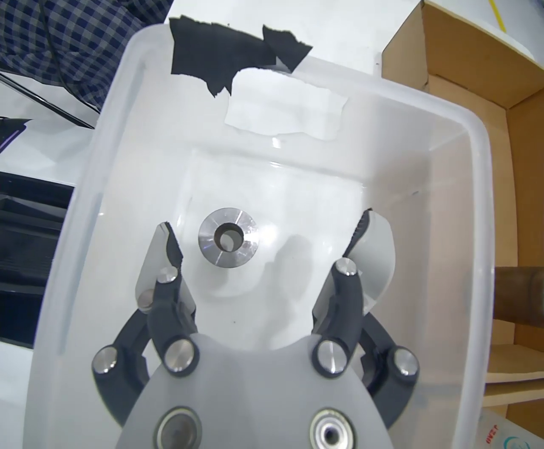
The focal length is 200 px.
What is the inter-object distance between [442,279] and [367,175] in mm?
110

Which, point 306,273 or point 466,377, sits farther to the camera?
point 306,273

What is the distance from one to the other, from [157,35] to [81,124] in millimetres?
584

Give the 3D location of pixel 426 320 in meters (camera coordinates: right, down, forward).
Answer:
(0.098, 0.062, 0.114)

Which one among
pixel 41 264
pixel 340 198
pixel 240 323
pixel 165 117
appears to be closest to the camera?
pixel 165 117

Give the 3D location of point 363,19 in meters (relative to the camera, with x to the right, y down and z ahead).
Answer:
(0.128, -0.255, 0.240)

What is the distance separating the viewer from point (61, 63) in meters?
0.300

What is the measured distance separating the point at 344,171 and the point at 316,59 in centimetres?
11.4

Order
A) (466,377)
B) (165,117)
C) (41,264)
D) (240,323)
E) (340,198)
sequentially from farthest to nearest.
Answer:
(41,264), (340,198), (240,323), (165,117), (466,377)

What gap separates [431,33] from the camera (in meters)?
0.189

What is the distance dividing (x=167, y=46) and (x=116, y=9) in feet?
1.197

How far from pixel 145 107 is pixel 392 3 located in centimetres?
37.4

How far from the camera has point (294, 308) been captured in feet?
0.573

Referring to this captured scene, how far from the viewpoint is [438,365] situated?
101mm

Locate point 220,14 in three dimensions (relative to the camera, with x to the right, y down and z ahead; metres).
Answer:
(-0.048, -0.228, 0.215)

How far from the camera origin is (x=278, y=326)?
0.560ft

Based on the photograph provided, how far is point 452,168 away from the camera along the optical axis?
0.384ft

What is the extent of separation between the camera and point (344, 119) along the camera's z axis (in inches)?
4.96

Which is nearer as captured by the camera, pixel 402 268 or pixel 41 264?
pixel 402 268

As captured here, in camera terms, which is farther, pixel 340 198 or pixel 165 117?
pixel 340 198

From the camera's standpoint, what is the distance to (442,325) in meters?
0.105

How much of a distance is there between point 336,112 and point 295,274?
12.9 centimetres

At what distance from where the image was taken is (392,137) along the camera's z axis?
0.440 feet
